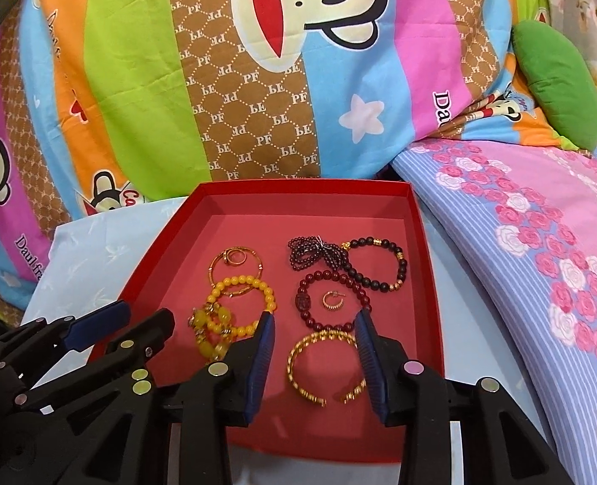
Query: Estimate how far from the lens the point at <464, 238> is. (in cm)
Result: 20.2
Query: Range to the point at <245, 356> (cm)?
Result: 8.6
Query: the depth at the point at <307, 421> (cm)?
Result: 14.2
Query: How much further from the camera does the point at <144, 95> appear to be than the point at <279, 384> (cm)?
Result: 9.0
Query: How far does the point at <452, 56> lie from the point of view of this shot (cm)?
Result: 26.2
